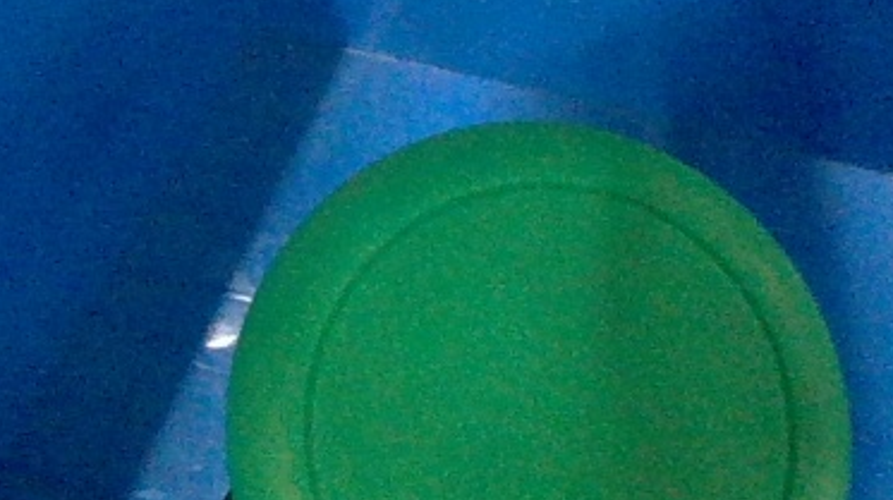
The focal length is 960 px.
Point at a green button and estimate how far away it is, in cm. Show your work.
Location: (537, 434)
Endpoints: (228, 438), (851, 438)
Span in the image = 851 - 228 = 623 px
Real span: about 4.2 cm
Distance = focal length * real span / span in the image = 960 * 4.2 / 623 = 6.5 cm
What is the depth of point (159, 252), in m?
0.376
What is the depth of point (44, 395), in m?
0.333
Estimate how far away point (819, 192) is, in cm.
41.9
